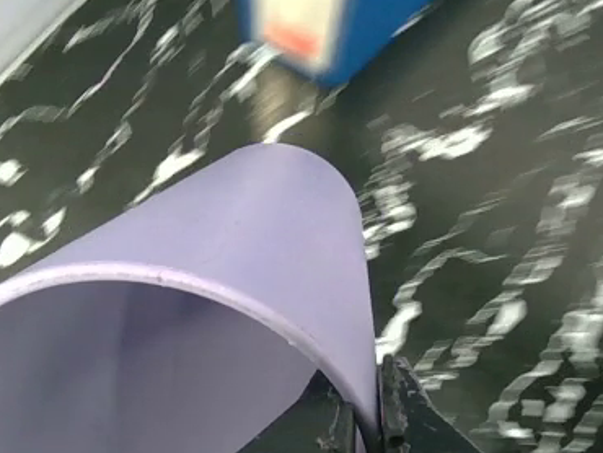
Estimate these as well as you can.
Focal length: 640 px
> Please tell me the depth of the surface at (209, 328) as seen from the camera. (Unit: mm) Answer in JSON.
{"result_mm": 190}
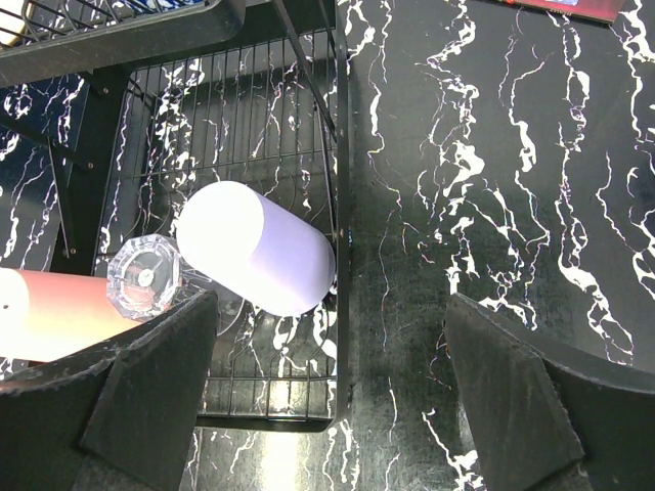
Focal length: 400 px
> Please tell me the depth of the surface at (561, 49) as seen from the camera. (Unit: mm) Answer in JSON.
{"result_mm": 387}
